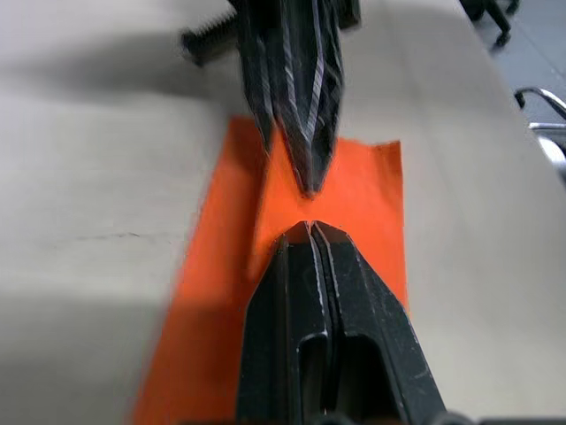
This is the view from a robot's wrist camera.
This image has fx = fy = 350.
1. Along the viewing direction, how far away is the paper near 367,199? In inches, please. Use a full sentence.
Judging by eye, the paper near 367,199 is 4.7 inches from the camera.
2. camera to pixel 330,175 distance pls
In inches, please. Use a full sentence.
The camera's distance to pixel 330,175 comes out to 4.8 inches.
3. Which is closer: pixel 322,126, pixel 240,396? Use a full sentence.
Of pixel 322,126 and pixel 240,396, the lower depth value goes to pixel 240,396.
